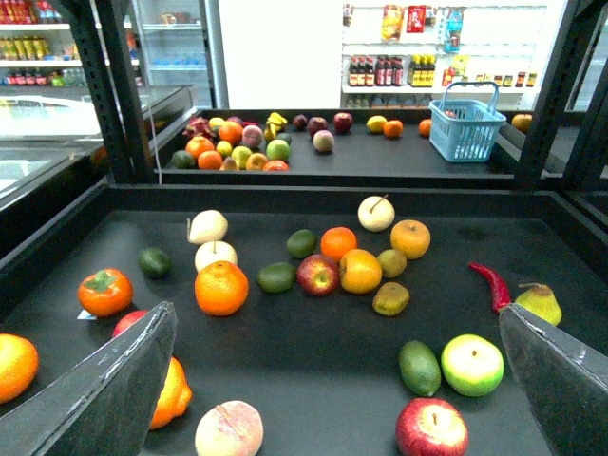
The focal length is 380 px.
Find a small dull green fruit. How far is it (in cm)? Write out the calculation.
Position in the image: (391, 298)
Endpoints: (381, 313), (400, 285)
Size in pixels = sqrt((400 - 381)**2 + (313 - 285)**2) = 34 px
Actual size ~ 6.5 cm
Distance = focal length * actual size / size in pixels = 380 * 6.5 / 34 = 72.6 cm
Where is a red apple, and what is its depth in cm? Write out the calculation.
Position in the image: (431, 427)
Endpoints: (396, 427), (465, 427)
Size in pixels = 465 - 396 = 69 px
Actual size ~ 8.3 cm
Distance = focal length * actual size / size in pixels = 380 * 8.3 / 69 = 45.7 cm
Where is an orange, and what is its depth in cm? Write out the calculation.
Position in the image: (220, 284)
Endpoints: (221, 260), (221, 315)
Size in pixels = 315 - 260 = 55 px
Actual size ~ 9.9 cm
Distance = focal length * actual size / size in pixels = 380 * 9.9 / 55 = 68.4 cm
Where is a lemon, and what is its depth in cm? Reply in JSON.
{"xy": [376, 123], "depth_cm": 169.1}
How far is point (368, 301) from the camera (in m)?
0.73
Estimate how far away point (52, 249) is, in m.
0.81
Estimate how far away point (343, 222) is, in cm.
100.0
